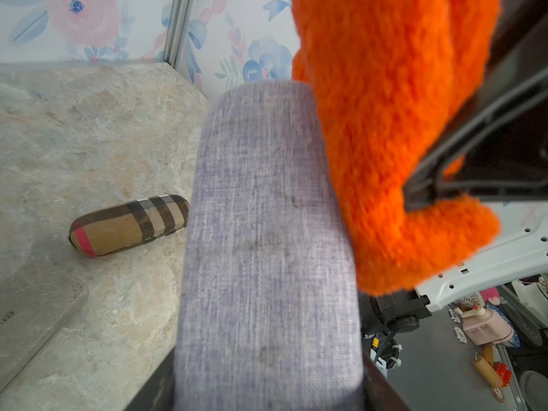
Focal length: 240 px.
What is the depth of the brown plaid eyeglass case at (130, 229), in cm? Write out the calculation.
Actual size ≈ 6.0 cm
Endpoints: (123, 203), (136, 246)
Size in the image = sqrt((136 - 123)^2 + (246 - 203)^2) = 45 px
Depth = focal length * actual size / size in the image = 240 * 6.0 / 45 = 32.0 cm
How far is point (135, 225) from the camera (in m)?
0.323
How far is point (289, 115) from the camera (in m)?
0.084
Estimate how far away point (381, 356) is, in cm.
45.9
